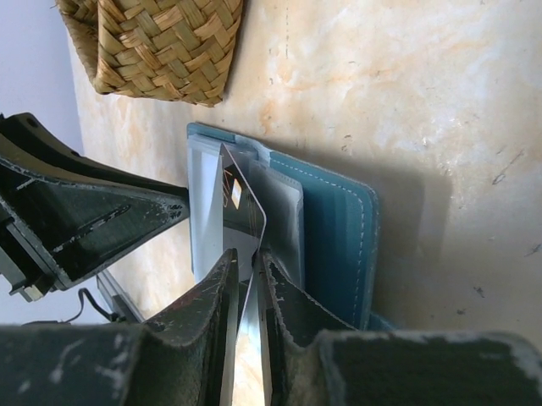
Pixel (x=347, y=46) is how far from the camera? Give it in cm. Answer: 11.9 centimeters or so.
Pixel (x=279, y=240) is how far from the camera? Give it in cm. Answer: 14.0 centimeters or so.
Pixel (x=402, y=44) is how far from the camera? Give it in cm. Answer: 10.3 centimeters or so.
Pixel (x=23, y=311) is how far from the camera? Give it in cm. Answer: 65.5 centimeters or so.
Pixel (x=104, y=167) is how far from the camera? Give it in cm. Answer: 23.2 centimeters or so.
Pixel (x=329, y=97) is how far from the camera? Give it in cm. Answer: 12.9 centimeters or so.
